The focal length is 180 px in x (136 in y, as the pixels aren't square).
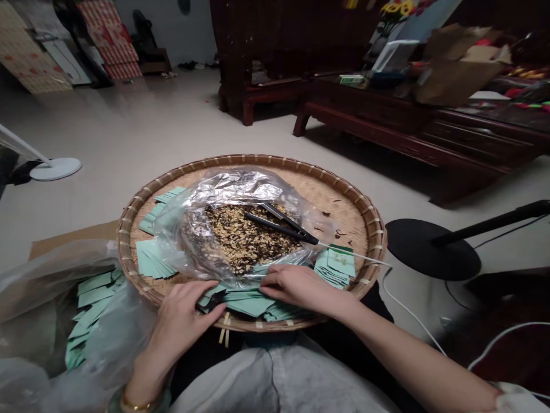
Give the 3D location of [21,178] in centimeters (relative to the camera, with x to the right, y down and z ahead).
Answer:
(-204.9, -30.9, 103.1)

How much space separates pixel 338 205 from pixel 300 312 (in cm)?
41.1

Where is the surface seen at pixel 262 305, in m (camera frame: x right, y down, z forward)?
(-0.023, 0.220, 0.303)

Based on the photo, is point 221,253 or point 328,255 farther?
point 328,255

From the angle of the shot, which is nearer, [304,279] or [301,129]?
[304,279]

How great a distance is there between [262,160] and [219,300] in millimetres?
608

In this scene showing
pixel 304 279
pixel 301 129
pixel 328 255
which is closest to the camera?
pixel 304 279

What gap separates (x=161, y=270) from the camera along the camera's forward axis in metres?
0.369

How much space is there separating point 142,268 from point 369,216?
608 millimetres

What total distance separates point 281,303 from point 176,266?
21.2 cm

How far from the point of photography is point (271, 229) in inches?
15.99

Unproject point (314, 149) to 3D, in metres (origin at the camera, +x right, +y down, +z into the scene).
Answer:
(0.363, -0.723, 1.857)

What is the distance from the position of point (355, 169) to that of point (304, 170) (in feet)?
3.852

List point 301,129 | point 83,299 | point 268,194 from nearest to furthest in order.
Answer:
point 268,194, point 83,299, point 301,129

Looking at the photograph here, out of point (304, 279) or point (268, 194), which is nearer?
point (304, 279)

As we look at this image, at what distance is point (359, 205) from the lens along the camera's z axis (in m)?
0.589

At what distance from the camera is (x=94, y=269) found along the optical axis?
52.4 centimetres

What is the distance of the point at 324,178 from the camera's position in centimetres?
66.5

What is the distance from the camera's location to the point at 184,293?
260mm

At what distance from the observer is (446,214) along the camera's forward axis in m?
1.401

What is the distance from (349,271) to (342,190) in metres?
0.332

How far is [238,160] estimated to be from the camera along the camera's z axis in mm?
696

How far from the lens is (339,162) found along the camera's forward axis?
5.719 ft
